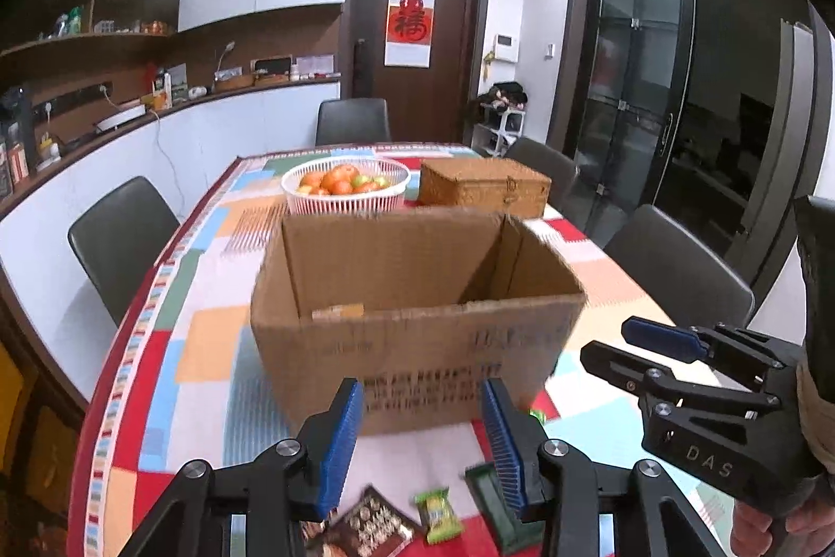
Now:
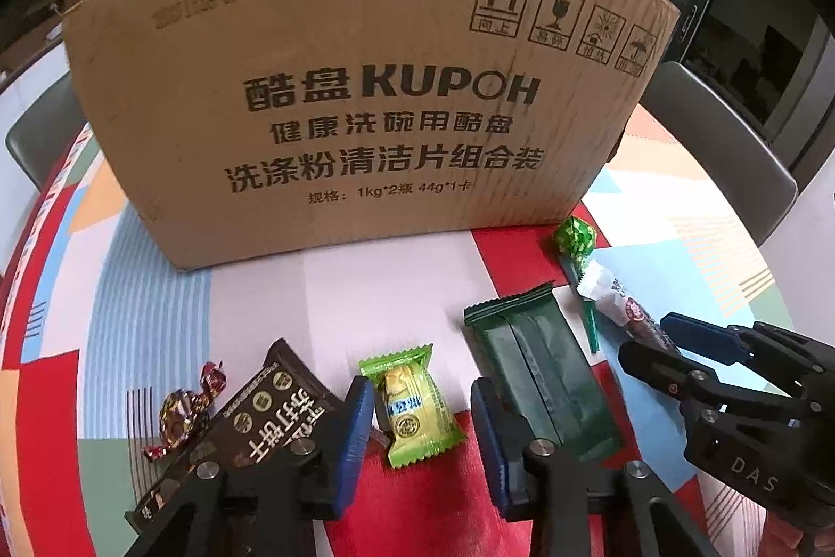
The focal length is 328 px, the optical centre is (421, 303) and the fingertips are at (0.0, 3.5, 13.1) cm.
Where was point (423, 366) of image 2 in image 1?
[444, 497]
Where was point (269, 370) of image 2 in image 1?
[366, 498]
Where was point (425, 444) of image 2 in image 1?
[447, 532]
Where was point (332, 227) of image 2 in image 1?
[397, 425]
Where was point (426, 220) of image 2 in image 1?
[446, 418]
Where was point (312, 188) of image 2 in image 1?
[389, 412]
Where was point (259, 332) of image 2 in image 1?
[357, 479]
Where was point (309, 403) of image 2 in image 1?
[389, 515]
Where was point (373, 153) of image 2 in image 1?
[420, 399]
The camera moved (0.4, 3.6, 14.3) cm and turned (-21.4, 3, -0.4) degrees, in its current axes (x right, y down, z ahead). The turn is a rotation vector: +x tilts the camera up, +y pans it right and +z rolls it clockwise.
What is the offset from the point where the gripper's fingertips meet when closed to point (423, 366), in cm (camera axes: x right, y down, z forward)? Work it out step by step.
Match in image 1: (444, 497)
Lens distortion: too large to triangulate
Estimated depth ~ 12.7 cm
Right of the camera = (x - centre x) * depth / focal length = (423 - 421) * 12.7 / 328 = 0.1 cm
Down from the camera = (y - centre y) * depth / focal length = (366 - 303) * 12.7 / 328 = 2.4 cm
From the fingertips = (right, down, depth) - fingertips = (0.1, 2.4, 12.7) - (0.0, 3.5, 13.1) = (0.1, -1.1, -0.4) cm
Would closing now pinch that exact spot? maybe
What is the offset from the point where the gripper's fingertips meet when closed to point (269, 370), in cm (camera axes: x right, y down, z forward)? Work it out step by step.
Match in image 1: (366, 498)
Lens distortion: noticeable, but triangulation still works here
With the camera's turn undone = (366, 498) rotated by (21.4, -3, 0.4) degrees = (356, 358)
Shift in x = 356 - 269 = 87 px
Pixels from centre = 356 - 421 = -65 px
Depth = (focal length * move right - pixels from centre * move ahead) / shift = (328 * 0.4 - (-65) * 14.3) / 87 = (131.2 - (-929.5)) / 87 = 1060.7 / 87 = 12.2 cm
Right of the camera ~ -6.2 cm
Down from the camera ~ 2.7 cm
From the fingertips = (right, down, depth) - fingertips = (-6.2, 2.7, 12.2) - (0.0, 3.5, 13.1) = (-6.2, -0.8, -0.9) cm
Would closing now pinch that exact spot? no
